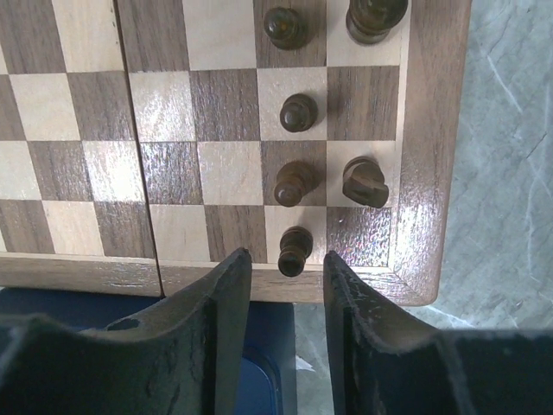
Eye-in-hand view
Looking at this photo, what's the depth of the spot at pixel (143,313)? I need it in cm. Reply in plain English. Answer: Along the camera's viewing axis, the spot at pixel (143,313) is 8.6cm out.
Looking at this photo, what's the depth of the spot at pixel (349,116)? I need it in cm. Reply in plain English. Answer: Along the camera's viewing axis, the spot at pixel (349,116) is 15.9cm out.
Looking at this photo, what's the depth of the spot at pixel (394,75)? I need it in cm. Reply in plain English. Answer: Along the camera's viewing axis, the spot at pixel (394,75) is 15.0cm out.
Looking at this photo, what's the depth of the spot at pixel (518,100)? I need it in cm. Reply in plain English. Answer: Along the camera's viewing axis, the spot at pixel (518,100) is 16.6cm out.
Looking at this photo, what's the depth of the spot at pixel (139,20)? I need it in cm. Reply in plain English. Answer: Along the camera's viewing axis, the spot at pixel (139,20) is 16.1cm out.
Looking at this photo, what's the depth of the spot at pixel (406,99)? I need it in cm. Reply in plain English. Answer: Along the camera's viewing axis, the spot at pixel (406,99) is 15.2cm out.
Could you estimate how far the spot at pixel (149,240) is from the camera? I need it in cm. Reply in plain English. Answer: The distance between the camera and the spot at pixel (149,240) comes out to 19.7cm.
